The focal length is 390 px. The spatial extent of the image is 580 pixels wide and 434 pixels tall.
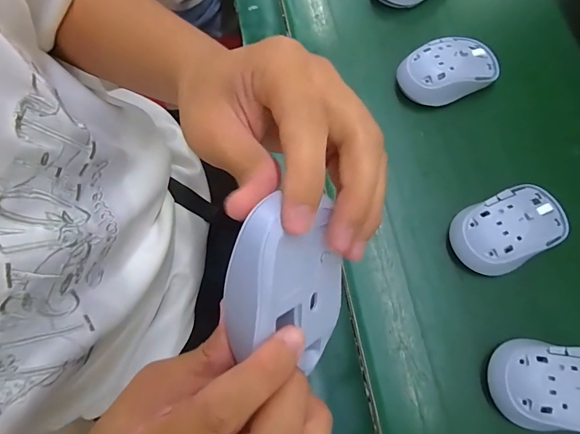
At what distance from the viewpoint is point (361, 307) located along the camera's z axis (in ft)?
1.084

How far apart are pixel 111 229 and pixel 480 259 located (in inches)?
12.09

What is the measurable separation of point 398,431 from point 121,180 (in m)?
0.321

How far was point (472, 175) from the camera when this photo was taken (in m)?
0.370

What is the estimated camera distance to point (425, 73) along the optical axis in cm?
37.1

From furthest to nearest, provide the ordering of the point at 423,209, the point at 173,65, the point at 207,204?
the point at 207,204, the point at 423,209, the point at 173,65

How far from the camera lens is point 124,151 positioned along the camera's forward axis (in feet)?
1.248

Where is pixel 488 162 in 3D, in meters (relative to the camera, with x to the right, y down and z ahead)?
(0.195, -0.054, 0.372)

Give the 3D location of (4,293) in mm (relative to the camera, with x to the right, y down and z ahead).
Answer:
(-167, 45, 234)

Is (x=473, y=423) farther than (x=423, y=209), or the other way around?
(x=423, y=209)

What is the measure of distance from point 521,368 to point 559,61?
1.056 ft

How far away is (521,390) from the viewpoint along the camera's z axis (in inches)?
10.74

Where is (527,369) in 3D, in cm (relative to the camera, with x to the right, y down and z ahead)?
(17.5, 11.3, 27.6)

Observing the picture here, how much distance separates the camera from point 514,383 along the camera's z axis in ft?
0.905

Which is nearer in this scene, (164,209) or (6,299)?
(6,299)

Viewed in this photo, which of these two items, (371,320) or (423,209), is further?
(423,209)

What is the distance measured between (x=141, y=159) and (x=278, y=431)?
0.334 m

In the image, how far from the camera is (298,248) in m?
0.163

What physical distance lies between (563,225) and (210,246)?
0.358m

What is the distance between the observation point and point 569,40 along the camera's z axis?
39.6cm

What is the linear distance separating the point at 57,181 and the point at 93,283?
87mm

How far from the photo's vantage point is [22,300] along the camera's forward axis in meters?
0.251

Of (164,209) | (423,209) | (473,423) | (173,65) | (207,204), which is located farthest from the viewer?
(207,204)
